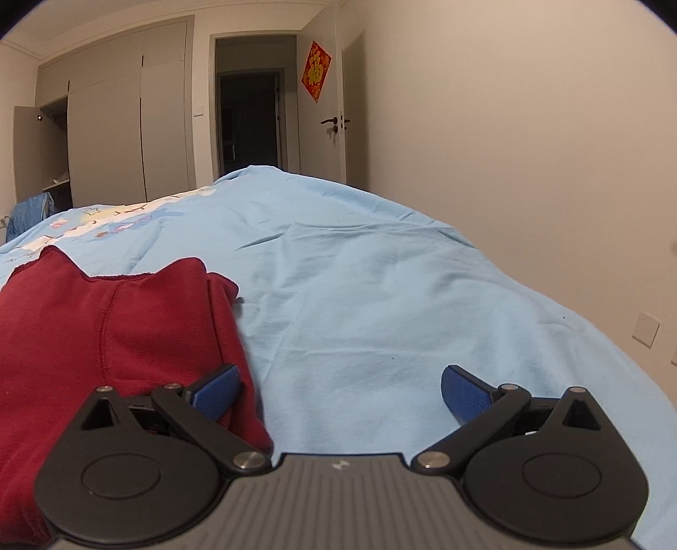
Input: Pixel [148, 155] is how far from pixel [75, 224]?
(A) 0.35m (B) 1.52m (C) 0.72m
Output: B
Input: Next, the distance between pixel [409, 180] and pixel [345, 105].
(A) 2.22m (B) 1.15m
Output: B
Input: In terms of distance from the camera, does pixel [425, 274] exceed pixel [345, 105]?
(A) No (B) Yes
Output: A
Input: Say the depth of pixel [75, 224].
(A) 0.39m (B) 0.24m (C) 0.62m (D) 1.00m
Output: D
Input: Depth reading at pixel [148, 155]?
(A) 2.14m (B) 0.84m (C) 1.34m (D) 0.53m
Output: A
